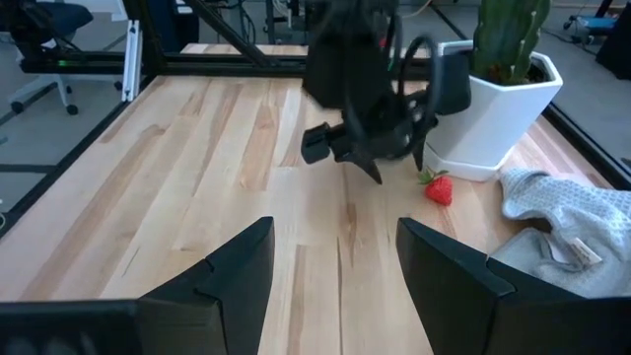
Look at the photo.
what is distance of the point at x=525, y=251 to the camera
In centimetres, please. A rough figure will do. Looks like 33 centimetres.
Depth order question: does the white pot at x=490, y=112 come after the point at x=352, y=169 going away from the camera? No
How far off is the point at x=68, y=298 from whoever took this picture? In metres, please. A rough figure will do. Approximately 0.29 metres.
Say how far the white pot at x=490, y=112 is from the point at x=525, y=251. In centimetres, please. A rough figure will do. Somewhere around 15 centimetres.
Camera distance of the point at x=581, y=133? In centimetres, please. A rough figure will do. I'd say 47 centimetres.
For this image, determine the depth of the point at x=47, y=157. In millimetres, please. 1833 millimetres or so.
